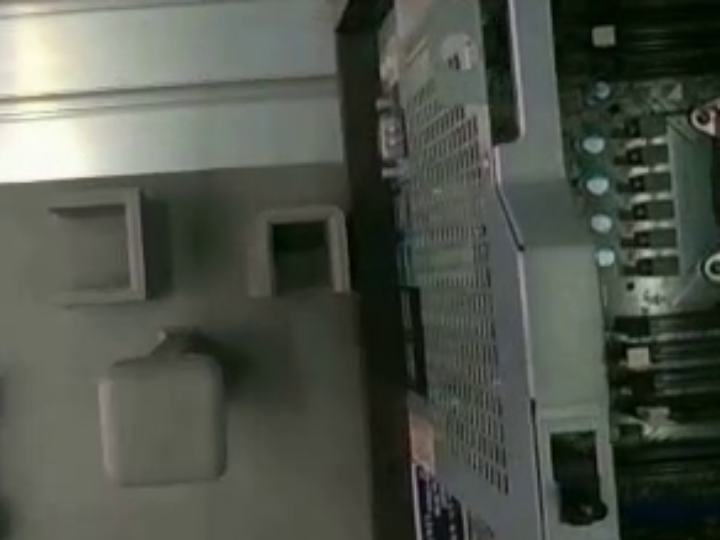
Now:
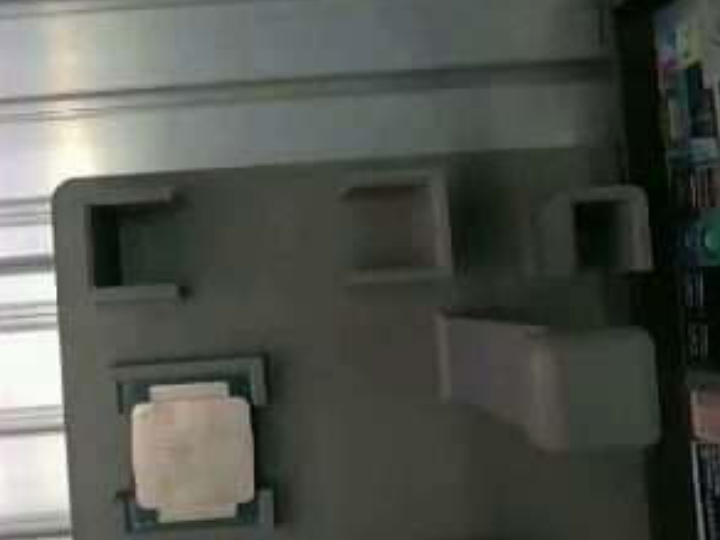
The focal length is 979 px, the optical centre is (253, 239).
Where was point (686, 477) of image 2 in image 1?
[407, 498]
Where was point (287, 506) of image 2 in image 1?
[7, 526]
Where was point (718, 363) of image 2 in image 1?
[418, 385]
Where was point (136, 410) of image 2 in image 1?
out of view
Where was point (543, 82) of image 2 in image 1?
[277, 100]
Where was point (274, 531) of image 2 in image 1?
out of view
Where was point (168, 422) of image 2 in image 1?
out of view
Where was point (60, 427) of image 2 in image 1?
out of view
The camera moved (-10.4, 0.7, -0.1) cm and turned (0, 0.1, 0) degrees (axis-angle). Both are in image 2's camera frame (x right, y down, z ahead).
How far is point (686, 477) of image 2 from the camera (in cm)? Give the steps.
In image 1: (407, 498)
Lens distortion: small
Corrected for the turn = (407, 498) rotated by (0, -0.1, 0) degrees = (405, 498)
Disparity in x = 405 - 686 = -281 px
Pixels from centre = 405 - 253 = 152 px
Depth = (focal length * move right - pixels from centre * move ahead) / disparity = (979 * (-10.4) - 152 * (-0.1)) / (-281) = (-10181.6 - (-15.2)) / (-281) = -10166.4 / (-281) = 36.2 cm
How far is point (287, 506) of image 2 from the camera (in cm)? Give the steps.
In image 1: (7, 526)
Lens distortion: small
Corrected for the turn = (7, 526) rotated by (0, -0.1, 0) degrees = (5, 526)
Disparity in x = 5 - 287 = -282 px
Pixels from centre = 5 - 253 = -248 px
Depth = (focal length * move right - pixels from centre * move ahead) / disparity = (979 * (-10.4) - (-248) * (-0.1)) / (-282) = (-10181.6 - 24.8) / (-282) = -10206.4 / (-282) = 36.2 cm
